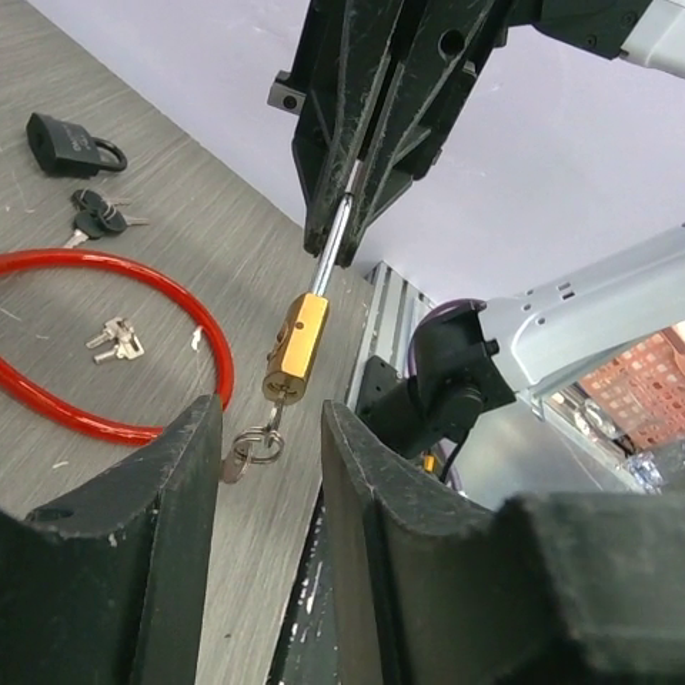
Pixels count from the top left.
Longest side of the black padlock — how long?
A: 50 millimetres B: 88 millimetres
B: 88 millimetres
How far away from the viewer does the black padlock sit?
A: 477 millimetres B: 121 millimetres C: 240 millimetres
A: 477 millimetres
